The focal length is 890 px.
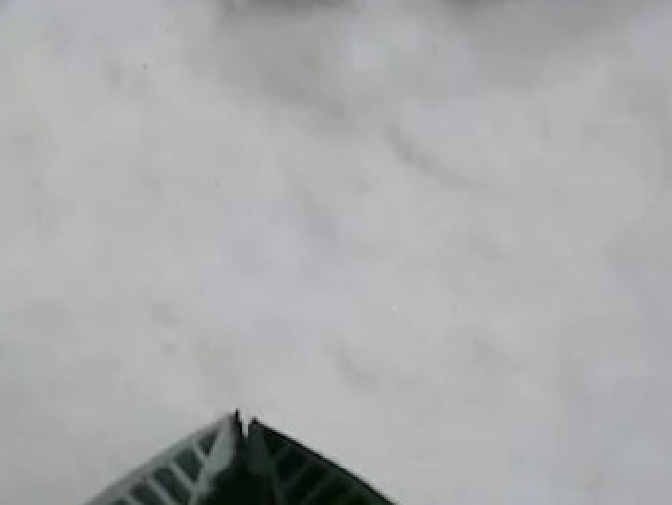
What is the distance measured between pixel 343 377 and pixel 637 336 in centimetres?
4.5

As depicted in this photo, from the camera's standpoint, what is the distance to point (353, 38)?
155 millimetres

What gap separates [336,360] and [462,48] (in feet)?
0.179

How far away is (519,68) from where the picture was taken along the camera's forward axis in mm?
142

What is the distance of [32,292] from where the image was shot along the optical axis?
17.2 cm

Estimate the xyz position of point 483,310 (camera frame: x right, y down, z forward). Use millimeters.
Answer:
(23, 9, 137)

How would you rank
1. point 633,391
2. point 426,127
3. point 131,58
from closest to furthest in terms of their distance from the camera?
point 633,391
point 426,127
point 131,58

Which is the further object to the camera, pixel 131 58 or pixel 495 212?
pixel 131 58

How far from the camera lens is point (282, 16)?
16.2cm

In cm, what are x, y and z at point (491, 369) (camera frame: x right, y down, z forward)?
(2.3, 1.8, 13.5)

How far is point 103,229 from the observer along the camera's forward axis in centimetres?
16.8

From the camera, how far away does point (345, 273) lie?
0.147 m

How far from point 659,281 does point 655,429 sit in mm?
21

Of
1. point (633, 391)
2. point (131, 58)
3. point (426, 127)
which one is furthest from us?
point (131, 58)

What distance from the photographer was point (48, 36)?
0.603 ft

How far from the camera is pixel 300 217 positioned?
15.2 centimetres

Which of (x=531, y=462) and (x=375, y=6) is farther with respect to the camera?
(x=375, y=6)

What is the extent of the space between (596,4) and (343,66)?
0.042 metres

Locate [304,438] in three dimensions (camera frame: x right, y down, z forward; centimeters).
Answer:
(-0.5, 3.0, 14.4)

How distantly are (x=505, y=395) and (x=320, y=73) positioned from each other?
0.209 feet

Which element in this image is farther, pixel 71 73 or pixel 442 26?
pixel 71 73

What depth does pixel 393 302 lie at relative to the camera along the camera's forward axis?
0.143 metres
